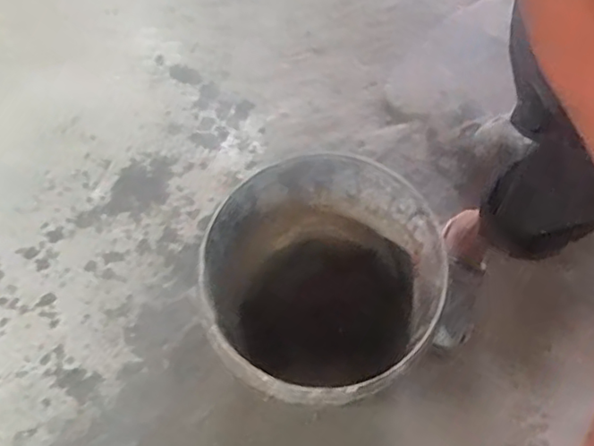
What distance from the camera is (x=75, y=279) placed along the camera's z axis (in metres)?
1.16

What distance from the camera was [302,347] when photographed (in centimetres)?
102.6

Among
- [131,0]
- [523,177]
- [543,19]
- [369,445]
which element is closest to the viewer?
[543,19]

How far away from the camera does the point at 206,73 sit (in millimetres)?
1336

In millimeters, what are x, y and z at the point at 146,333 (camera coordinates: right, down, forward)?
(-270, 198, 1104)

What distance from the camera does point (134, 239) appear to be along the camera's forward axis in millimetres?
1177

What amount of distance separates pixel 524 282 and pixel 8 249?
3.239 ft

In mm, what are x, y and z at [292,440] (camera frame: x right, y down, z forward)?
(-6, 362, 1013)

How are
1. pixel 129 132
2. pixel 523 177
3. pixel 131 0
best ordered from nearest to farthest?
pixel 523 177, pixel 129 132, pixel 131 0

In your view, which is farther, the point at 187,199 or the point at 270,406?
the point at 187,199

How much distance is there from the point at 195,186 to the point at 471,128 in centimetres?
56.4

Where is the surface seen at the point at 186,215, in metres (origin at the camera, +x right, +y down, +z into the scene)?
(-0.216, -0.015, 1.200)

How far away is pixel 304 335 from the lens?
1.03 m

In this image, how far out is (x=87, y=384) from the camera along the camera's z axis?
1079 mm

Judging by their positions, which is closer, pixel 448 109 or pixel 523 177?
pixel 523 177

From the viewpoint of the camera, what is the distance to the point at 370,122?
4.096 feet

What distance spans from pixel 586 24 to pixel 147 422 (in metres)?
0.93

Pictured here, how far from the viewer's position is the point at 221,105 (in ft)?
4.27

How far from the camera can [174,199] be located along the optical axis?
47.82 inches

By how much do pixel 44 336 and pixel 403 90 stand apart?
0.85 meters

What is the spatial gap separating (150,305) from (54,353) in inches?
7.23

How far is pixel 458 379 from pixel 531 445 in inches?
6.20
